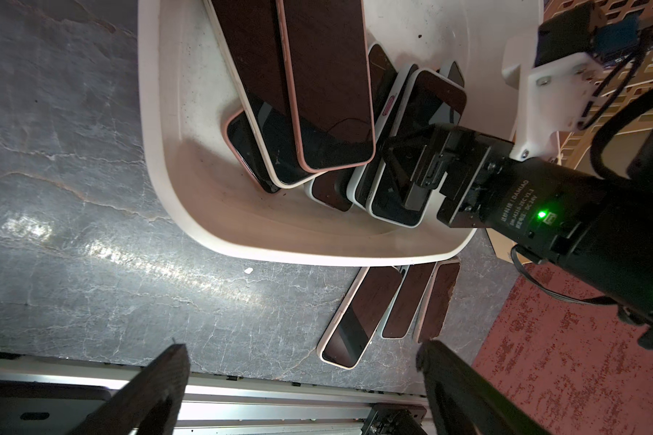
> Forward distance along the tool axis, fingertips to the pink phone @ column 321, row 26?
About 165 mm.
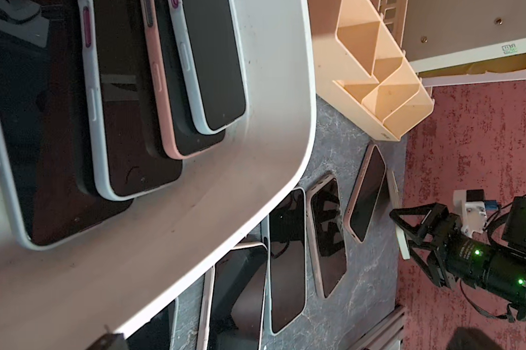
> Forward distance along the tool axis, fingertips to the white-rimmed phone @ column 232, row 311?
About 163 mm.
